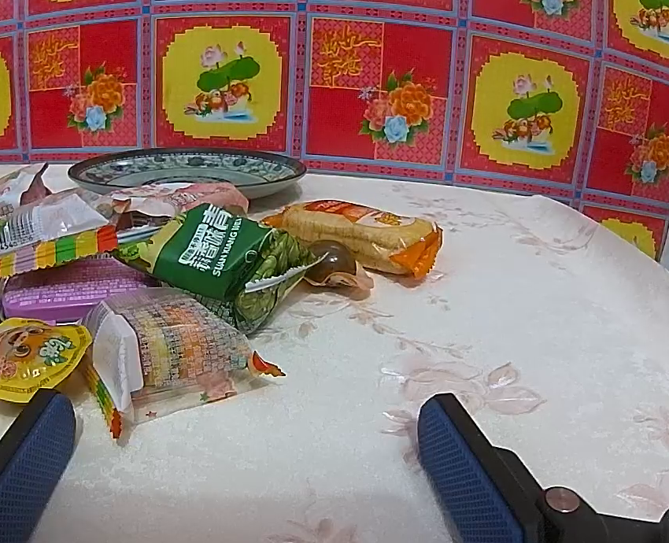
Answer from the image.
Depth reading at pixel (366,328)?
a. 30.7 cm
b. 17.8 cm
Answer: b. 17.8 cm
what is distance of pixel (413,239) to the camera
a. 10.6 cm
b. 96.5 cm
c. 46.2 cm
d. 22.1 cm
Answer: d. 22.1 cm
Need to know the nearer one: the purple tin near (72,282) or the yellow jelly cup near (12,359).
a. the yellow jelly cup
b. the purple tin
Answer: a. the yellow jelly cup
